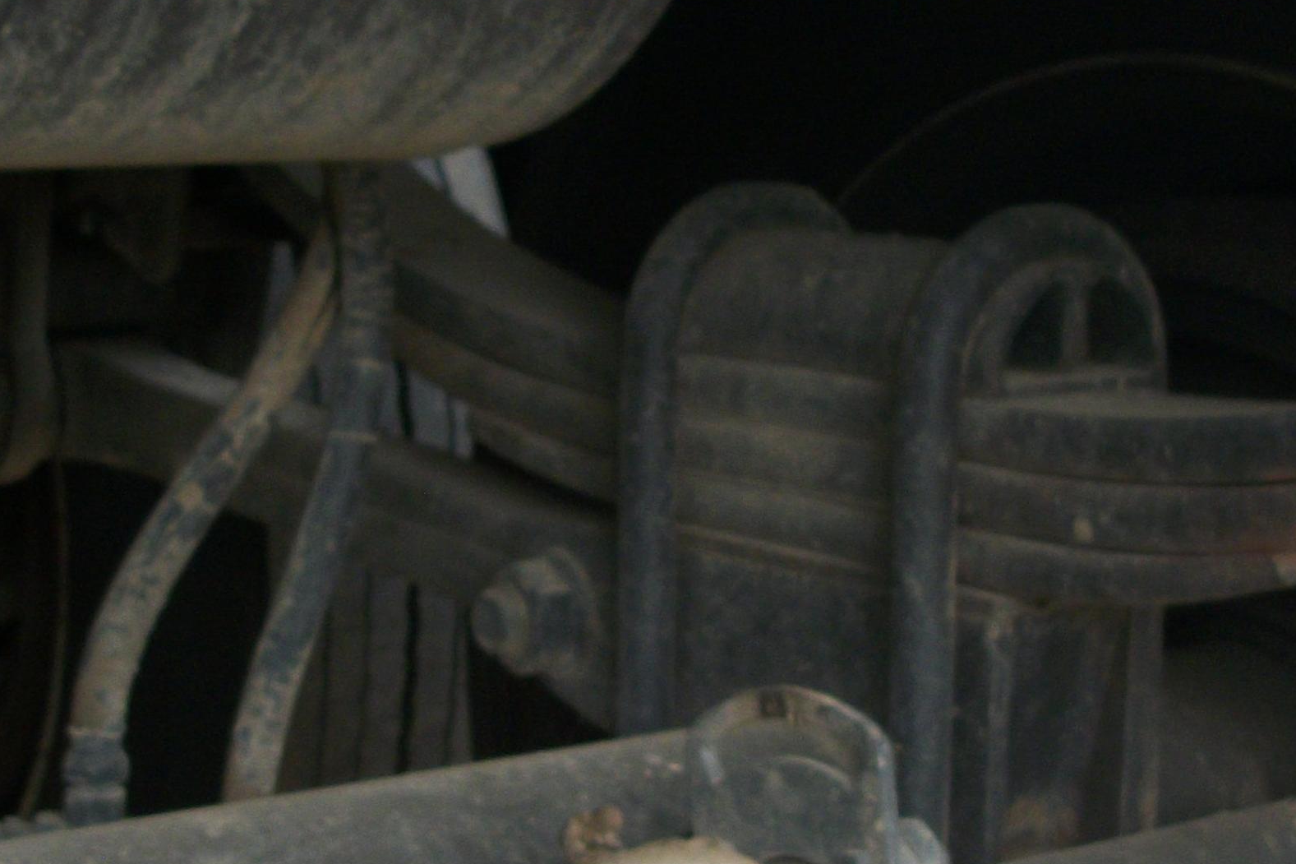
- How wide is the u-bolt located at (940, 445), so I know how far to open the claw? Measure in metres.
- 0.11 m
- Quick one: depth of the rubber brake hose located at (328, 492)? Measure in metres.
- 1.78 m
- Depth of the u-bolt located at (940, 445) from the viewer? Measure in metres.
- 1.67 m
